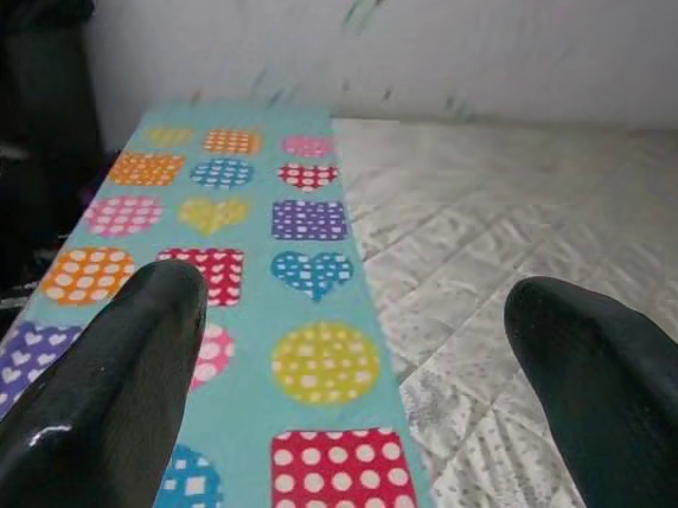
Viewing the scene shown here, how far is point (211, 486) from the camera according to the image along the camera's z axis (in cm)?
44.3

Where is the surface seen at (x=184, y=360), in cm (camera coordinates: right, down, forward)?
(-2.9, 2.0, 8.9)

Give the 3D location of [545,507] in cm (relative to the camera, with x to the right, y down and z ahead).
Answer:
(19.8, 24.3, 46.1)

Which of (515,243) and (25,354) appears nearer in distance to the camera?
(25,354)

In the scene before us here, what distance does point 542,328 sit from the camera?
3.55 inches

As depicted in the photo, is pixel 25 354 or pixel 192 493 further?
pixel 25 354

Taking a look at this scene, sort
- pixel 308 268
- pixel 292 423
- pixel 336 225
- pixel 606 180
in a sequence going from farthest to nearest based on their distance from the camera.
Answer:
pixel 606 180, pixel 336 225, pixel 308 268, pixel 292 423

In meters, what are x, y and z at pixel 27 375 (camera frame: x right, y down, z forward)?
(-0.345, 0.135, 0.521)

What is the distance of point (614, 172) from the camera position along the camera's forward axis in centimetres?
119.3

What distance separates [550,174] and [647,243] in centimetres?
29.7

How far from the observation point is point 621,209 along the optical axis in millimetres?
1020

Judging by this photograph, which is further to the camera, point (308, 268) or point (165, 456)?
point (308, 268)

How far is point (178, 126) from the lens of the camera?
1133 mm

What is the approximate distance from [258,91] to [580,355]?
1325mm

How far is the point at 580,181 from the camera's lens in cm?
112.2

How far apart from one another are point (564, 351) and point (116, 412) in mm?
70

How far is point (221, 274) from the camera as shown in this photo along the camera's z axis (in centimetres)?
70.6

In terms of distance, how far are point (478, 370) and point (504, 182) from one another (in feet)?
1.951

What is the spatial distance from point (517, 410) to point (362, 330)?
20.9 cm

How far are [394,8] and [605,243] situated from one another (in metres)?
0.779

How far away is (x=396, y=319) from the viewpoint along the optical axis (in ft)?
2.186

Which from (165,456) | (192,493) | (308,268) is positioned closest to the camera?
(165,456)

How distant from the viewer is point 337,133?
123.2 cm
